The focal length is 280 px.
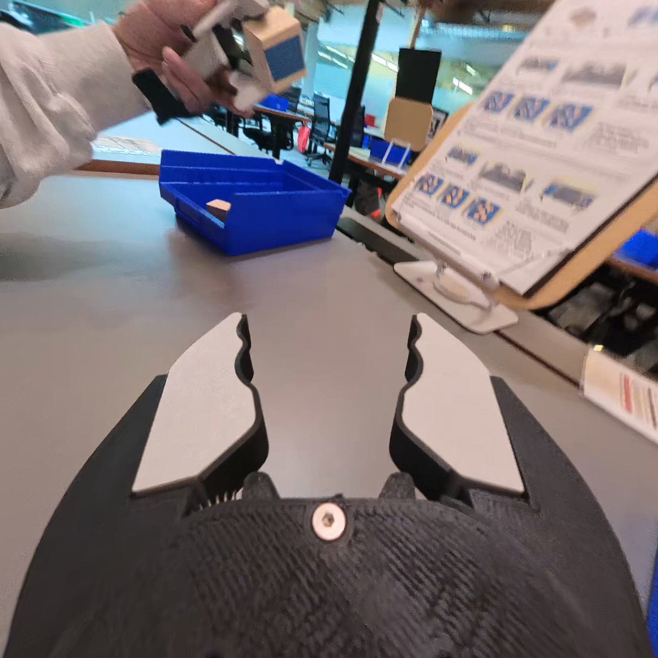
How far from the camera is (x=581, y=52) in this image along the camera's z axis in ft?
1.23

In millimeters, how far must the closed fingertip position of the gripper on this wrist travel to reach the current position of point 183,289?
292

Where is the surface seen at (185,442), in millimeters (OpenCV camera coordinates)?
(-35, 28, 68)

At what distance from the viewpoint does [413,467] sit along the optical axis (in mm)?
71

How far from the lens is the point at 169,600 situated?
4.1cm

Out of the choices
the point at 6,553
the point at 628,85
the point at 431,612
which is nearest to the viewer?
the point at 431,612

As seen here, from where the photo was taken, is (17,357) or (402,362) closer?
(17,357)

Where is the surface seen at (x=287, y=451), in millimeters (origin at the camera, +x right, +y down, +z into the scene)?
(-35, 103, 232)

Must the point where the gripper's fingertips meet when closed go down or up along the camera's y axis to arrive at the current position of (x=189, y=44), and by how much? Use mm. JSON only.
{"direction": "up", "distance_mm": 293}

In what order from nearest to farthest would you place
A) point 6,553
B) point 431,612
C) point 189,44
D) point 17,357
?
point 431,612
point 6,553
point 17,357
point 189,44

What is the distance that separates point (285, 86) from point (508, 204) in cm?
32.6

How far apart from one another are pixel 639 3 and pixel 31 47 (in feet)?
2.25

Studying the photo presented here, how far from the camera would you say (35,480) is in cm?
17.8

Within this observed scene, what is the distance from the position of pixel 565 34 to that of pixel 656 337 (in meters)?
1.82

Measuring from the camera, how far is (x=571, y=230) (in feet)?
1.11

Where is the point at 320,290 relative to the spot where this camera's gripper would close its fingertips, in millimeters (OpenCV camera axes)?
(-14, -54, 297)

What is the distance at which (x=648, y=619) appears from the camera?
0.662ft

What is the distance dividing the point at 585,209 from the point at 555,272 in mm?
82

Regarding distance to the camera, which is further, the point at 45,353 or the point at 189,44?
the point at 189,44

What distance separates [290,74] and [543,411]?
18.63 inches

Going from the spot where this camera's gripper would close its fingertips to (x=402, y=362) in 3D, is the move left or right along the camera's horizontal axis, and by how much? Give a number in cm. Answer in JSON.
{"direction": "right", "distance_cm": 9.4}

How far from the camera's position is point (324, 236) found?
0.61 m

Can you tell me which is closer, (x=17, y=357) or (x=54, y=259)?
(x=17, y=357)

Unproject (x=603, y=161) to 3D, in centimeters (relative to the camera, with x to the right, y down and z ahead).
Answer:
(33.1, -20.1, 33.3)

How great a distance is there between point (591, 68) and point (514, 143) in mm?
110

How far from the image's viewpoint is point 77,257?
14.17 inches

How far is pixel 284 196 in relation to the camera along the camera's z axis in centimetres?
44.8
